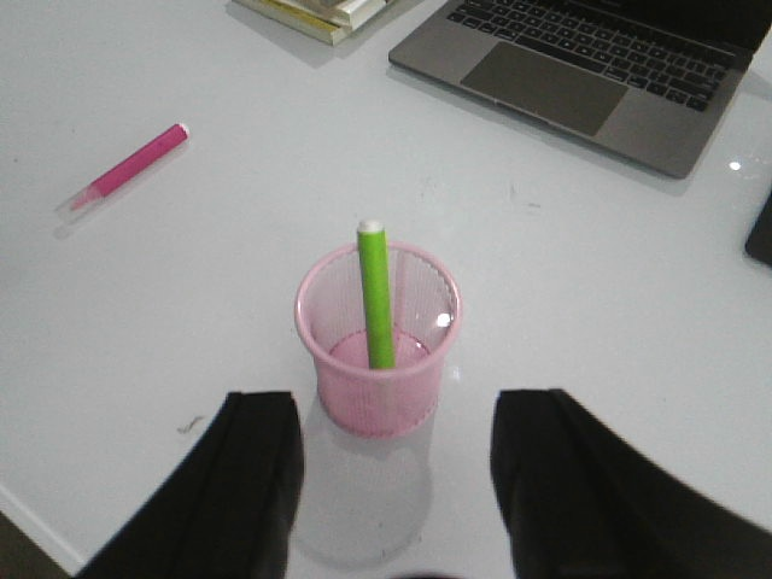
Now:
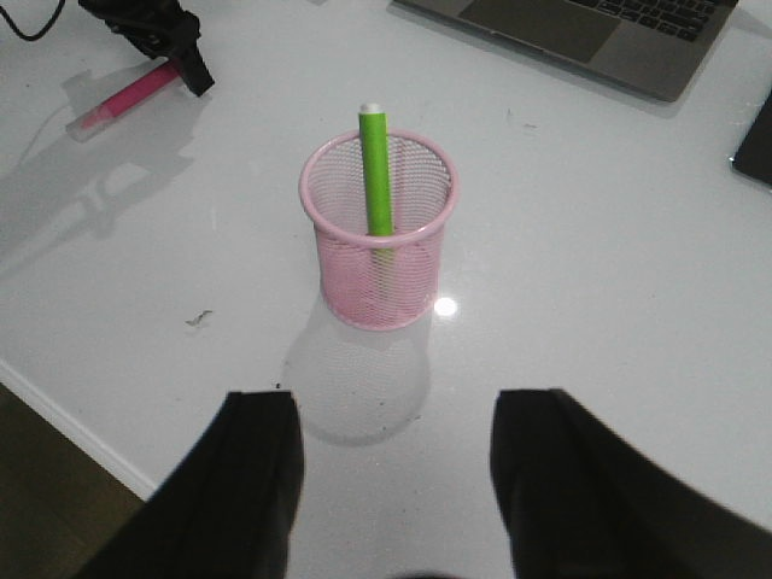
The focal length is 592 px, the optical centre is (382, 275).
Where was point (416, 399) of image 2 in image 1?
[418, 525]
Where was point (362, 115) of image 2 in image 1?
[360, 233]
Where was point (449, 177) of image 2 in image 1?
[451, 295]
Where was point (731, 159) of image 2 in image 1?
[744, 243]
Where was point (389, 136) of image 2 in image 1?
[389, 250]
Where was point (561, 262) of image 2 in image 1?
[569, 362]
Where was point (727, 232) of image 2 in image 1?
[742, 327]
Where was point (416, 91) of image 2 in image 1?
[417, 165]
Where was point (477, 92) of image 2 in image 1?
[479, 166]
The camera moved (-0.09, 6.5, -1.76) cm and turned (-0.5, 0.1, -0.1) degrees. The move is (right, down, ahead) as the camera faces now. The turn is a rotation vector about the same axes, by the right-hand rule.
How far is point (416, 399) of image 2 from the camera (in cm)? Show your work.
Same point in image 1: (418, 525)
Lens distortion: small
Corrected for the turn = (418, 525) rotated by (0.5, -0.1, 0.1) degrees = (416, 519)
Shift in y = 519 − 399 = 120 px
Pixels from centre = 519 − 275 = 244 px
Depth = (focal length × move down − pixels from centre × move ahead) ÷ shift = (592 × 6.5 − 244 × (-1.76)) ÷ 120 = (3848 − (-429.44)) ÷ 120 = 4277.44 ÷ 120 = 35.6 cm
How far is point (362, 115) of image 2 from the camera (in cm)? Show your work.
Same point in image 1: (360, 233)
Lens distortion: small
Corrected for the turn = (360, 233) rotated by (0.5, -0.1, 0.1) degrees = (359, 228)
Shift in y = 228 − 115 = 113 px
Pixels from centre = 228 − 275 = -47 px
Depth = (focal length × move down − pixels from centre × move ahead) ÷ shift = (592 × 6.5 − (-47) × (-1.76)) ÷ 113 = (3848 − 82.72) ÷ 113 = 3765.28 ÷ 113 = 33.3 cm
